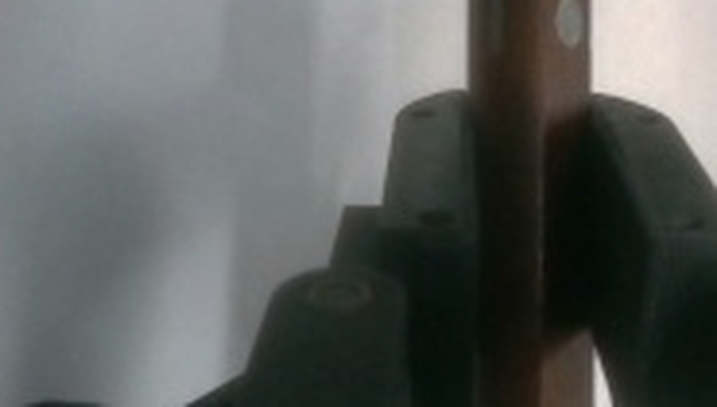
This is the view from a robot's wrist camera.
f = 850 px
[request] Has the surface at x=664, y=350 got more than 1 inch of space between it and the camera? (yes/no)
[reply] yes
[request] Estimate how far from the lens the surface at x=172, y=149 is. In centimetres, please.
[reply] 11.2 centimetres
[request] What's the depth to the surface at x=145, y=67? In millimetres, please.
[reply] 109 millimetres
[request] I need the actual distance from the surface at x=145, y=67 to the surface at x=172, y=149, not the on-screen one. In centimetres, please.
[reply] 1.1 centimetres
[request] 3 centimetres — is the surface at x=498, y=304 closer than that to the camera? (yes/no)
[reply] no
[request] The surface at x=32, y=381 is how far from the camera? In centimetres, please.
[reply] 10.4 centimetres
